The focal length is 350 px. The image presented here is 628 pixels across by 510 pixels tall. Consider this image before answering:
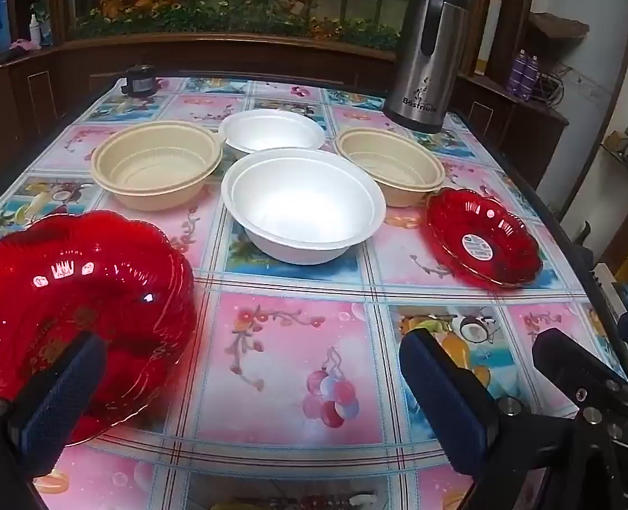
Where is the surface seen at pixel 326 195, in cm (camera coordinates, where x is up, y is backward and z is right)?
(6.2, -36.0, 1.4)

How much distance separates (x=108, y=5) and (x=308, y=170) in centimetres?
138.3

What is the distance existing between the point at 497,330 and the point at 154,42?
1420 millimetres

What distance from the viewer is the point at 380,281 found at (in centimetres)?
32.5

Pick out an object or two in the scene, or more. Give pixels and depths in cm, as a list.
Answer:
- beige ribbed bowl [157, 165]: 38.7 cm
- steel flask [425, 52]: 50.3 cm
- small white bowl [273, 131]: 45.7 cm
- large red dish [66, 306]: 23.1 cm
- large white bowl [304, 205]: 36.0 cm

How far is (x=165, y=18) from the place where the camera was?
3.481ft

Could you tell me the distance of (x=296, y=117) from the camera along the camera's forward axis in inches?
17.81

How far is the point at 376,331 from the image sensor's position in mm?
284

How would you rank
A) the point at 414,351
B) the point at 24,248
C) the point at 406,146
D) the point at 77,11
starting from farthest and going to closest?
1. the point at 77,11
2. the point at 406,146
3. the point at 24,248
4. the point at 414,351

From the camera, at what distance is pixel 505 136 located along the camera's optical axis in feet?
4.47

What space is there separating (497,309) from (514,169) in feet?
1.30

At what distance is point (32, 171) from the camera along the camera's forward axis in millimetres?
346

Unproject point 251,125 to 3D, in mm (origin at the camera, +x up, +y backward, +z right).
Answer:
(176, -443, -82)

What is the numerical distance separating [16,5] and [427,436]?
1865 mm

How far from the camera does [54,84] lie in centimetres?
107.4

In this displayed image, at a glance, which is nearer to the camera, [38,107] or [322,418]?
[322,418]

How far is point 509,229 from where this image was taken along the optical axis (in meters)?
0.40

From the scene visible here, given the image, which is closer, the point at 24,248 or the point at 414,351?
the point at 414,351
